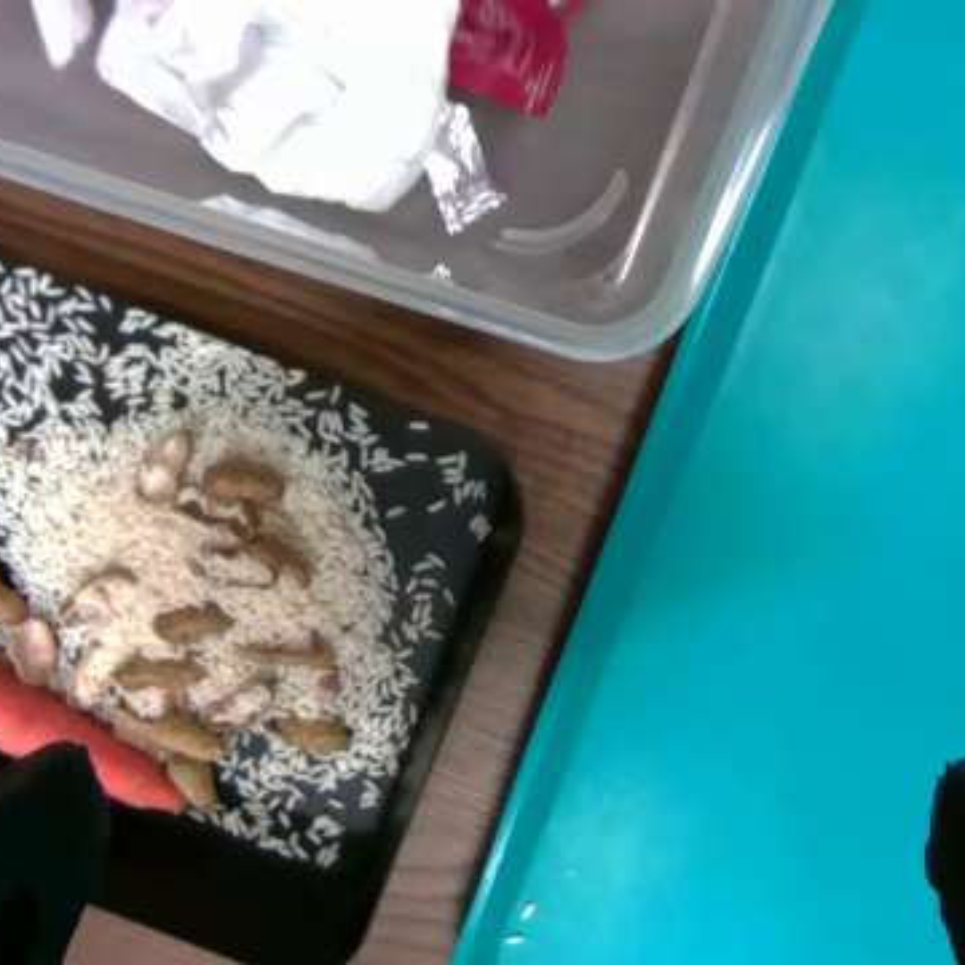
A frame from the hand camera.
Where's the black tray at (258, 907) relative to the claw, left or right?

left

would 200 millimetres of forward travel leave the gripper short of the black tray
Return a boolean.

false

